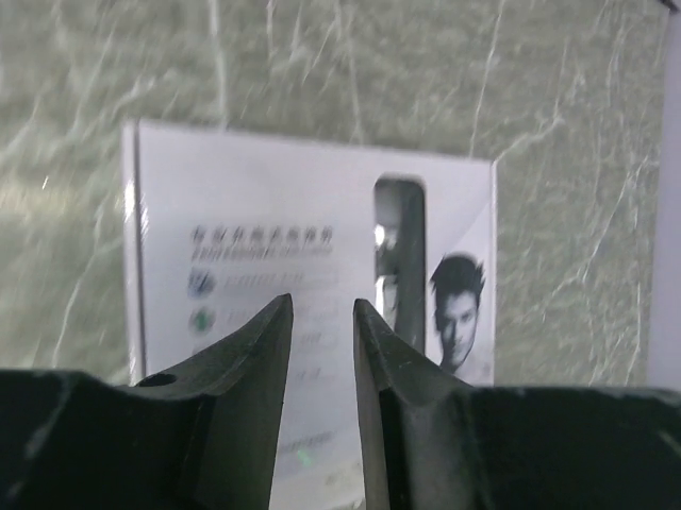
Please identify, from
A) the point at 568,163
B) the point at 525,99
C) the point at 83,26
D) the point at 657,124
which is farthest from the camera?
the point at 657,124

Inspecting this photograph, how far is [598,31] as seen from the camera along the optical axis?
1.653ft

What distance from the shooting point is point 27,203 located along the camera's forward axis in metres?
0.234

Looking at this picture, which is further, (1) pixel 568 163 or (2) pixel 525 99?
(1) pixel 568 163

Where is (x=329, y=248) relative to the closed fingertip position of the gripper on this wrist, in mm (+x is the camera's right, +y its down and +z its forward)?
(0, -24, 114)

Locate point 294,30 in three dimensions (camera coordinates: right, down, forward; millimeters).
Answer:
(-33, -170, 308)

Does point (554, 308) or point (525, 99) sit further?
point (554, 308)

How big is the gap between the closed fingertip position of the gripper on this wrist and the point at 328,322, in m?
0.119

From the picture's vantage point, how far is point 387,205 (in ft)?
0.939

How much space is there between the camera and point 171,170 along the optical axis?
218 millimetres

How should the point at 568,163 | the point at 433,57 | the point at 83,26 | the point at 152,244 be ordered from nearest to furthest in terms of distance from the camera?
the point at 152,244 → the point at 83,26 → the point at 433,57 → the point at 568,163

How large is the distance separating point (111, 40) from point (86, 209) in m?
0.104

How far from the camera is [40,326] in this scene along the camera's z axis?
24.1 centimetres

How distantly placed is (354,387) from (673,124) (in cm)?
65.5

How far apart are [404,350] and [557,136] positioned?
1.552 ft

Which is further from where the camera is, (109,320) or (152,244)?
(109,320)

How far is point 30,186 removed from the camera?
0.234 metres

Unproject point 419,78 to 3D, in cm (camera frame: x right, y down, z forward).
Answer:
(7.2, -16.0, 36.9)

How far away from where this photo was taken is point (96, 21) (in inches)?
9.68

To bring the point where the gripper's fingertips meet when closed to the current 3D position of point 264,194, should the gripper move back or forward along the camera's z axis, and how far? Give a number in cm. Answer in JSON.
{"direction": "forward", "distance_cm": 9.3}

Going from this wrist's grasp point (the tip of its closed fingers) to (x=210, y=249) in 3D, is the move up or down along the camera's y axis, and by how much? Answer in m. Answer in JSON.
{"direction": "up", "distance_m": 0.022}

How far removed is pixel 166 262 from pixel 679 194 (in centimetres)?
71.6

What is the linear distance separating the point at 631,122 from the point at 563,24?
0.600ft

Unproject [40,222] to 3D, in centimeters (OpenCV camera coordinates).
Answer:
(-17.2, -2.0, 23.8)

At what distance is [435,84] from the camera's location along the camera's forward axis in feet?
1.243

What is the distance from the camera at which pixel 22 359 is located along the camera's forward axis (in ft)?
0.778

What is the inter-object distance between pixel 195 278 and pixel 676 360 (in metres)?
0.709
